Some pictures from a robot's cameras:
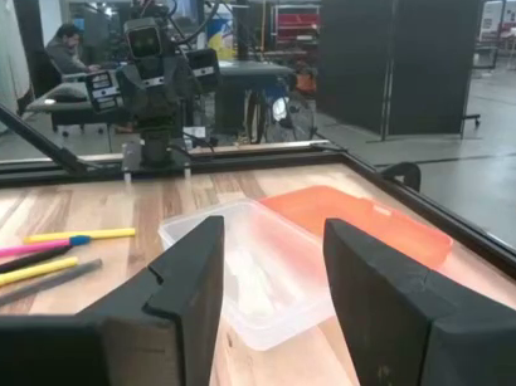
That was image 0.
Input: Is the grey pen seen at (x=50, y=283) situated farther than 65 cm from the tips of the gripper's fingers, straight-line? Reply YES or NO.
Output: NO
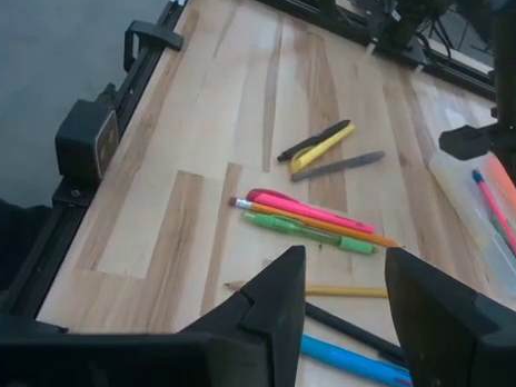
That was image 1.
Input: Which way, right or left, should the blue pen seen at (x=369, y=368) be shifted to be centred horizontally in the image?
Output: Left
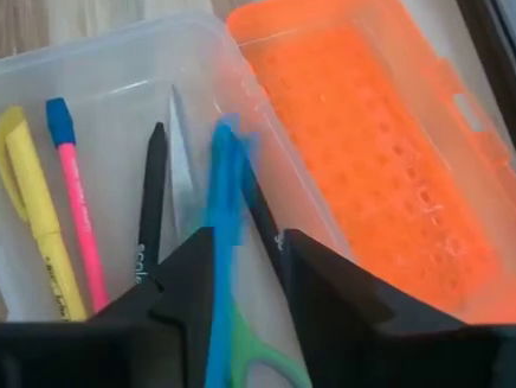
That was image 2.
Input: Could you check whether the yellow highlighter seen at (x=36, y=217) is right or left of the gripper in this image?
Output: Left
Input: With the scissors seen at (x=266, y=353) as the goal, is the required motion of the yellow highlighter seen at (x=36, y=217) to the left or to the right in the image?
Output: Right
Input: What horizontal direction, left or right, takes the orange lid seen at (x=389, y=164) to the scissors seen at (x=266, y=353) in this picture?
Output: Left
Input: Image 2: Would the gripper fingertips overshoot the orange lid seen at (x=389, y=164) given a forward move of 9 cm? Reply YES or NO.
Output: NO
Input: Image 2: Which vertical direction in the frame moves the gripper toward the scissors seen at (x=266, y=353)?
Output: Down
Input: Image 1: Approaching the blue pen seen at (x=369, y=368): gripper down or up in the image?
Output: Down
